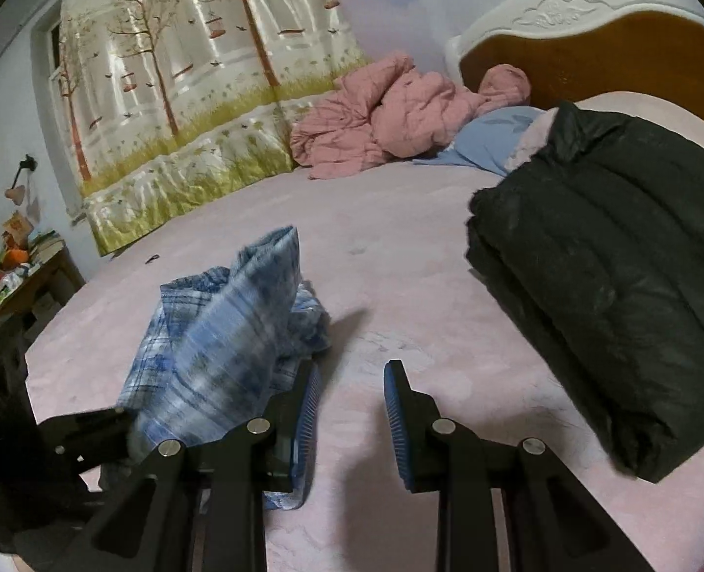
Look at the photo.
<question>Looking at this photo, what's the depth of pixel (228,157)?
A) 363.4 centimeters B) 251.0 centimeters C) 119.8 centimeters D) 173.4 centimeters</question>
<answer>C) 119.8 centimeters</answer>
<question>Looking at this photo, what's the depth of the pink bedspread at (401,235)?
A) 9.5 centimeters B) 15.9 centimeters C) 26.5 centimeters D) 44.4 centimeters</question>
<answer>D) 44.4 centimeters</answer>
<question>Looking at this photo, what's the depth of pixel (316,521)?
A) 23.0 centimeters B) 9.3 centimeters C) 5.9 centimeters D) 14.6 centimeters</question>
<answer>D) 14.6 centimeters</answer>
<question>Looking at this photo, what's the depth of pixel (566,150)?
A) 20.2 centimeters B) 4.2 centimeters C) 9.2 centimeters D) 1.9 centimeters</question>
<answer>A) 20.2 centimeters</answer>
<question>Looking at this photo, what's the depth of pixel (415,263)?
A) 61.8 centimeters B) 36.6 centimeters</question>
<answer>B) 36.6 centimeters</answer>
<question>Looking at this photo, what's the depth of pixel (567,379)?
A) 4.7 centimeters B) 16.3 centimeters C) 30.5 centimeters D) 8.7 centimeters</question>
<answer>B) 16.3 centimeters</answer>
